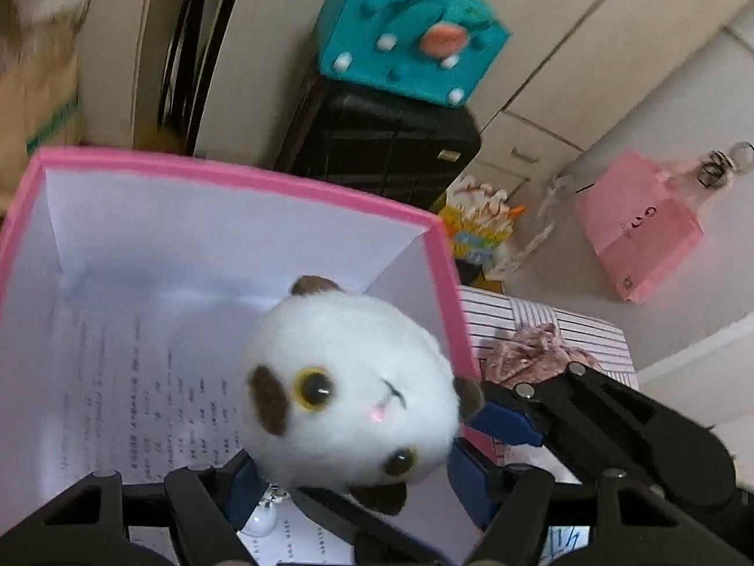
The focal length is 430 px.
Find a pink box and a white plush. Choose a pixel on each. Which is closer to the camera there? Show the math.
Pink box: pixel (236, 178), depth ≈ 17.4 cm
White plush: pixel (353, 393), depth ≈ 10.9 cm
Depths: 10.9 < 17.4
Answer: white plush
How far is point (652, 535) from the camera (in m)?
0.057
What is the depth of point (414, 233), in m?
0.224
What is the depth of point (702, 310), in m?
0.717
